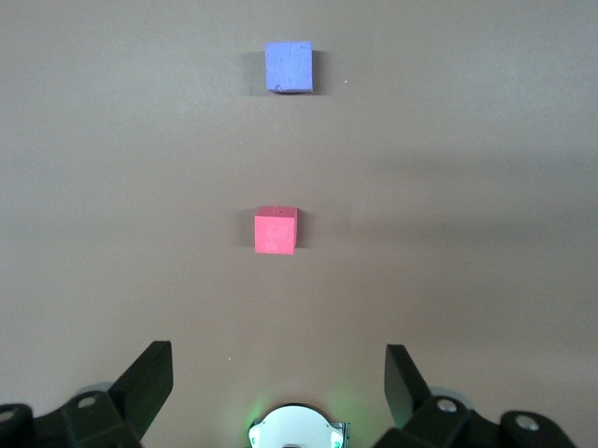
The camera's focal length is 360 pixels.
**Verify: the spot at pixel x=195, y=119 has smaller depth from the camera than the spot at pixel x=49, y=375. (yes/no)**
Yes.

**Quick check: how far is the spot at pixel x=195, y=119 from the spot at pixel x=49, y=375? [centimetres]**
It's about 60.2 cm.

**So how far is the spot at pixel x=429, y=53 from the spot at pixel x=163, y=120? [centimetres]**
I'd say 40.9 cm.

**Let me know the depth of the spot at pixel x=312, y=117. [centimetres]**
It's 55.1 cm away.

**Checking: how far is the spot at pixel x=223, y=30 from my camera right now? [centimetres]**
Close to 52.0 cm.

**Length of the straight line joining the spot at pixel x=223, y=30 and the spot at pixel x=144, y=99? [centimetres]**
I get 16.0 cm.

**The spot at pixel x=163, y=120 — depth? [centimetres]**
56.3 cm or so.

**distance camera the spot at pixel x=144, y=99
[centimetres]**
Depth: 55.4 cm.

